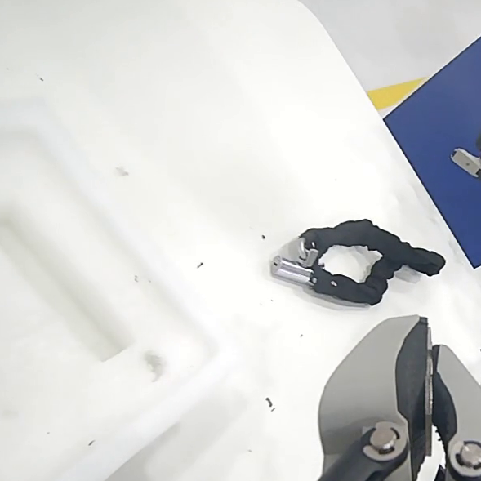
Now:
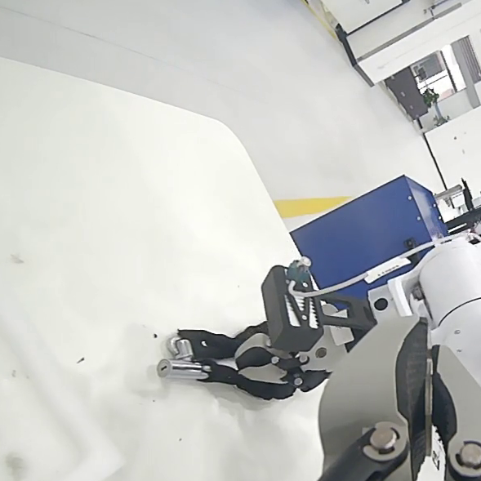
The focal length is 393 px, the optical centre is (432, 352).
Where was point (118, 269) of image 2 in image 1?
[217, 172]
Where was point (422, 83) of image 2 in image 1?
out of view
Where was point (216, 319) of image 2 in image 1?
[321, 213]
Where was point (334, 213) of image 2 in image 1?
[426, 87]
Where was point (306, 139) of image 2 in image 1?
[389, 13]
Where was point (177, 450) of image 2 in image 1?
[299, 345]
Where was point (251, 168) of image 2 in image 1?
[331, 46]
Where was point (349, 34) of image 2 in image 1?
out of view
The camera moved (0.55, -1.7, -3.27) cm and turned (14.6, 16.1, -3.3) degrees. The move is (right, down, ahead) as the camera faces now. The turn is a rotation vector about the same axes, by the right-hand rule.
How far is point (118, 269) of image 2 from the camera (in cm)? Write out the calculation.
In image 1: (217, 172)
Lens distortion: too large to triangulate
Depth: about 35.0 cm
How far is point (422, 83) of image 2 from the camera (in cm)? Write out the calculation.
In image 1: out of view, so can't triangulate
Depth: about 598.2 cm
